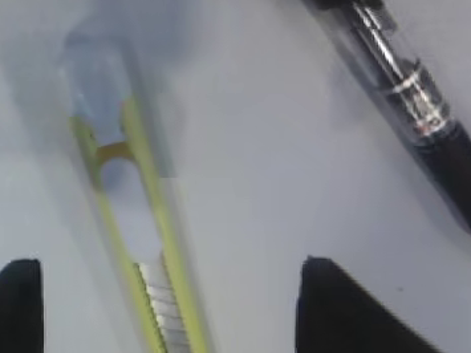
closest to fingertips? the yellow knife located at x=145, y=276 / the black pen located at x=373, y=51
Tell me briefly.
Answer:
That's the yellow knife.
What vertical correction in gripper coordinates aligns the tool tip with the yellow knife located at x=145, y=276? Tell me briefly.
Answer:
Shift 0.021 m down.
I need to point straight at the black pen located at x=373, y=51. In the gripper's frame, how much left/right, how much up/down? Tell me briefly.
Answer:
Go 0.044 m right and 0.039 m up.
